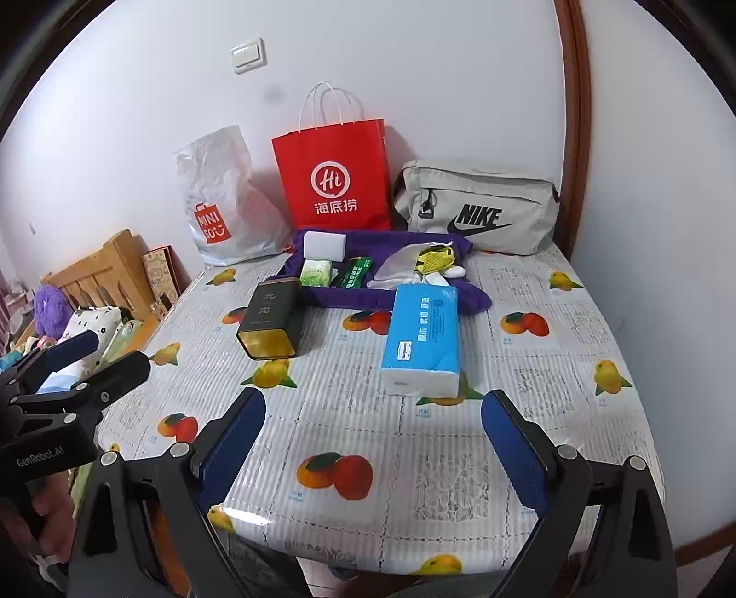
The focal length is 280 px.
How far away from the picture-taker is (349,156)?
20.53 inches

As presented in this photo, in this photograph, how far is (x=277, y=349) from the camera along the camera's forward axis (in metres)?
0.395

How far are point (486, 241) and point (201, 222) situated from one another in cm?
64.3

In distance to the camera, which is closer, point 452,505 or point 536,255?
point 452,505

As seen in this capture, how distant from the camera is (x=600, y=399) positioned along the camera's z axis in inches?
10.93

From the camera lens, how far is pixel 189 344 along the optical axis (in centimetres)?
44.9

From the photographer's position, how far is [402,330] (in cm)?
34.5

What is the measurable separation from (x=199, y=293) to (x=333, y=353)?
0.398m

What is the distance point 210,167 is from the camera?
1.512 ft

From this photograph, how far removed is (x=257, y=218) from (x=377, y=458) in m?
0.543

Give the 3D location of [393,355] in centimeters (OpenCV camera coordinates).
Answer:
(2.2, 4.8, 32.0)

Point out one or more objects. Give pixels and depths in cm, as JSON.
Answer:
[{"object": "dark green tin", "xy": [272, 318], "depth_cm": 38.0}, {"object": "purple cloth tray", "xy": [350, 301], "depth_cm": 46.4}, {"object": "green tissue pack", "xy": [316, 273], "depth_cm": 50.2}, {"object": "white sponge", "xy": [324, 245], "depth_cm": 54.3}, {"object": "blue tissue pack", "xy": [423, 336], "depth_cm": 33.1}]

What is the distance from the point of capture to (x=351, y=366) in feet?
1.265

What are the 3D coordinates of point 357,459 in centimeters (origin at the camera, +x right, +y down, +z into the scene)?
(-1.9, 16.2, 28.2)

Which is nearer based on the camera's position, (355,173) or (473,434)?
(473,434)

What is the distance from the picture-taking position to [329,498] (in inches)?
9.80

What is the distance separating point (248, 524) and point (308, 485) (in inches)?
3.49

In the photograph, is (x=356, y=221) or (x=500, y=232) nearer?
(x=500, y=232)
